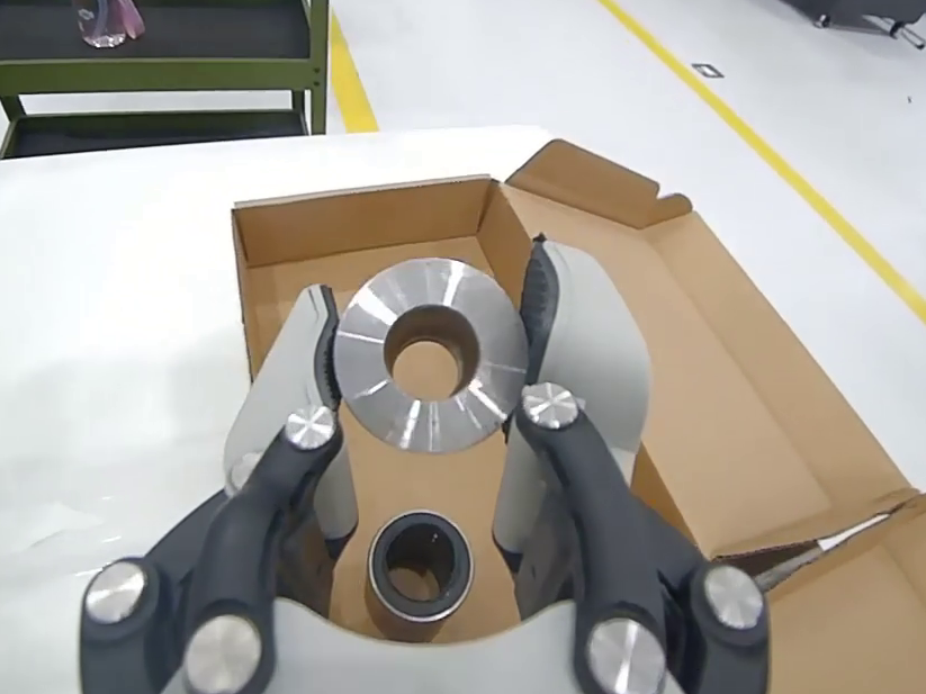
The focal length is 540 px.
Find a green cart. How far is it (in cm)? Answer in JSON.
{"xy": [115, 79], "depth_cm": 83.7}
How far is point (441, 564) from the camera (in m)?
0.28
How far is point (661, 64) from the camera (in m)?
2.04
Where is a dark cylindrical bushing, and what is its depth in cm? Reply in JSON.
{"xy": [419, 568], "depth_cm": 30.0}
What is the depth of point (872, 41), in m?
2.60
